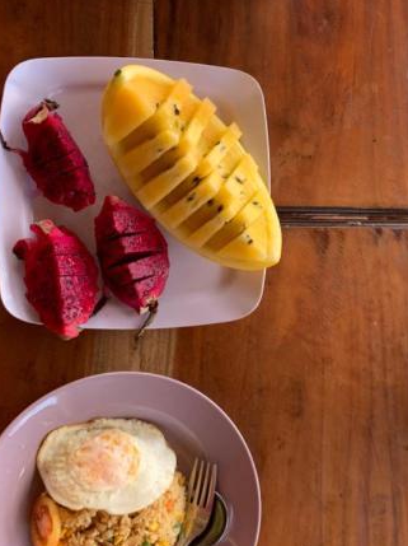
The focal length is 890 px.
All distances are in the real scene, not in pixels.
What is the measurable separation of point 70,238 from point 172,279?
101 mm

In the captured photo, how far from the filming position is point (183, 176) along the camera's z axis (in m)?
0.73

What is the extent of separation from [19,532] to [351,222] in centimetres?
41

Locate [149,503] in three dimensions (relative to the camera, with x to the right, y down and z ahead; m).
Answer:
(-0.05, 0.20, 0.78)

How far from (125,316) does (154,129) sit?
6.5 inches

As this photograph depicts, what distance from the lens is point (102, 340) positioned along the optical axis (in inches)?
32.5

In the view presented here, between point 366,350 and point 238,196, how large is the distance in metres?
0.22

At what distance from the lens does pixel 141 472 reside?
0.77 m

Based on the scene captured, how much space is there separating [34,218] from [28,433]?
180 millimetres

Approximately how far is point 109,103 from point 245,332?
255 millimetres

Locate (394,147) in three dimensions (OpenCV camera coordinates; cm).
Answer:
(19, -12, 85)

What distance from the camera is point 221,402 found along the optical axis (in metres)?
0.85

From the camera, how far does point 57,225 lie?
2.53ft

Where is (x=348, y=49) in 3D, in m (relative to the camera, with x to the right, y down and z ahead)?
(0.14, -0.22, 0.85)

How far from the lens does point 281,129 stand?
841mm

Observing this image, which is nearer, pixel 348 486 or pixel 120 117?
pixel 120 117

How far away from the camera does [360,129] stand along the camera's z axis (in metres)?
0.85

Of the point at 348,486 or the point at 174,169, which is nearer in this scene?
the point at 174,169

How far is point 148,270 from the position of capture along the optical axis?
2.47 feet

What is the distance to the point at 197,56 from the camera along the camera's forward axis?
84 centimetres
